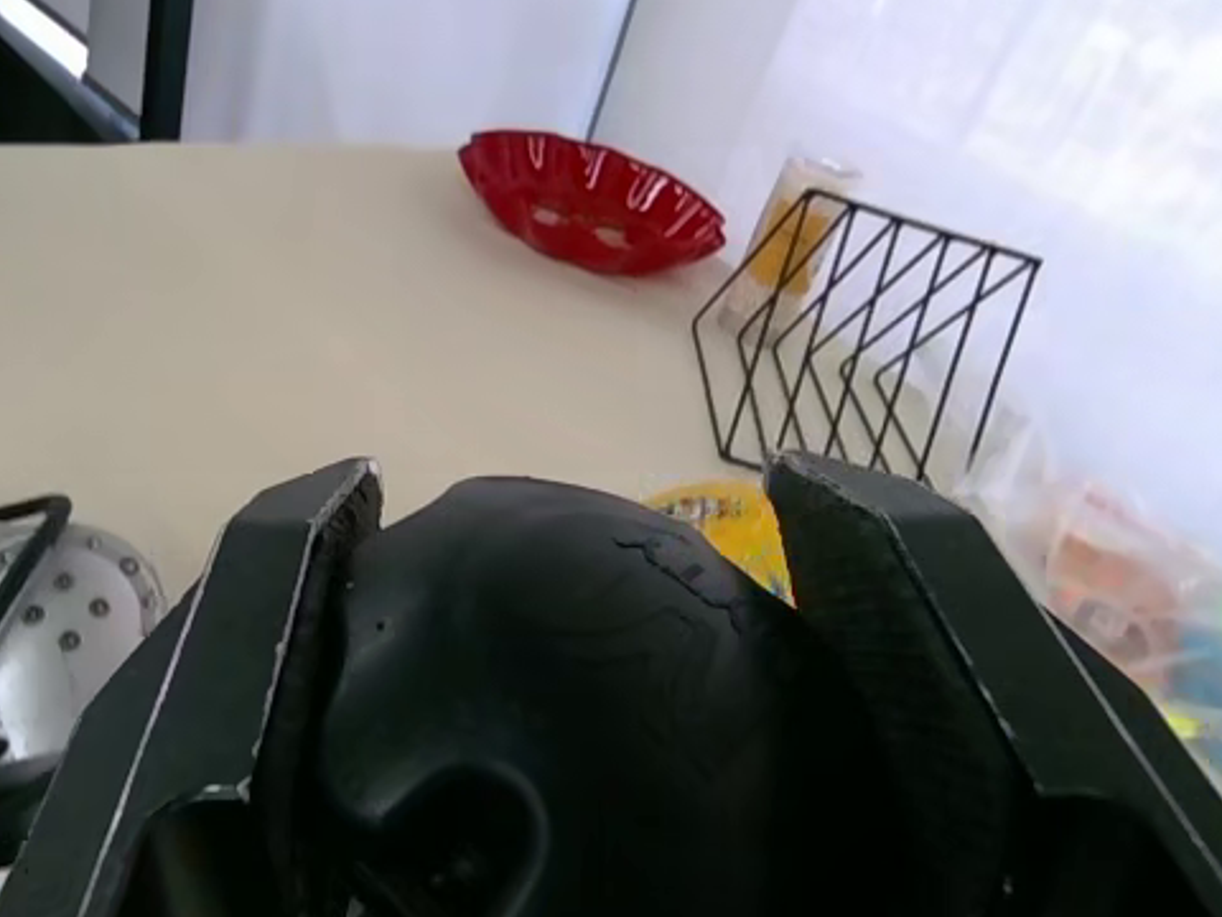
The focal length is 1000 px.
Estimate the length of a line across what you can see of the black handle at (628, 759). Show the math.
Real size ~ 4.0 cm
Opposite edges: (314, 759), (871, 759)
Apparent size = 871 - 314 = 557 px
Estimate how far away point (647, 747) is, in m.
0.065
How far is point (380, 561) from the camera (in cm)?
7.8
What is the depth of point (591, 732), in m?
0.065
